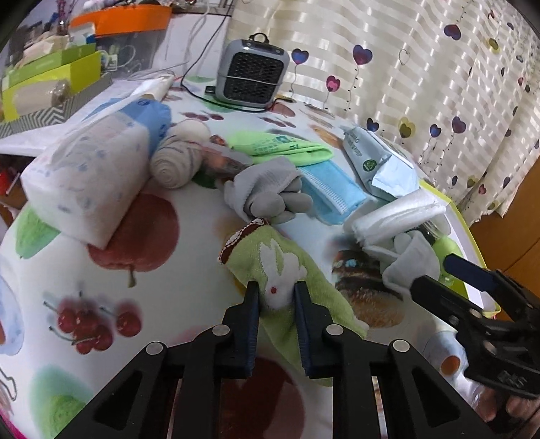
1. point (274, 396) vs point (190, 245), which is further away
point (190, 245)
2. point (342, 125) vs point (170, 363), which is further away
point (342, 125)
3. point (406, 133) vs point (192, 294), which is further away
point (406, 133)
4. what depth is point (153, 142) at
roughly 6.6 inches
5. How far does point (170, 363) sit from point (274, 396)?
roughly 3.3 inches
